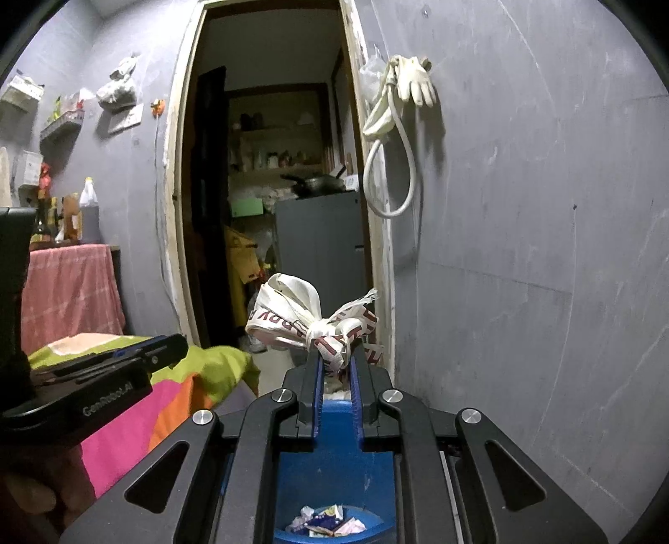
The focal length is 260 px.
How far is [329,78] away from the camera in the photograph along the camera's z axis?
68.74 inches

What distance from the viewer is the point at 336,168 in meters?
1.878

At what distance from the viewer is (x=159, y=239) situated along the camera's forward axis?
2.348 feet

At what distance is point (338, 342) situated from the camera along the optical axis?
12.2 cm

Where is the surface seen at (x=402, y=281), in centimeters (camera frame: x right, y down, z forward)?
(24.2, 1.0, 86.8)

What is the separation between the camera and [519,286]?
1.344 feet

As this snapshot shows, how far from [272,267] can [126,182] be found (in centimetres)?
119.1

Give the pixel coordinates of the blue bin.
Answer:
(330,525)

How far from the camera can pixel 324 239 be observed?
3.870ft

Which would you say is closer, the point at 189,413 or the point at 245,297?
the point at 189,413

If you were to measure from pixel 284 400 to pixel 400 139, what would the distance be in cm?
86.5

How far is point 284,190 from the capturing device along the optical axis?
1.975 m

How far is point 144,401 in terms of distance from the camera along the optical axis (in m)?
0.215

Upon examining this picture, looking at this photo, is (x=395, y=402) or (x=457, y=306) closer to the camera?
(x=395, y=402)

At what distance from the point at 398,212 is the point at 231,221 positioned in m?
1.476

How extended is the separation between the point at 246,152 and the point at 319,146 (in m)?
0.612

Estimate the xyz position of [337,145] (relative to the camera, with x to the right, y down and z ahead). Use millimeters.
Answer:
(45, -1051, 1844)

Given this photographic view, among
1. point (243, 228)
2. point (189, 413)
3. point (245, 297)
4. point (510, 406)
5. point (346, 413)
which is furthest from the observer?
point (243, 228)
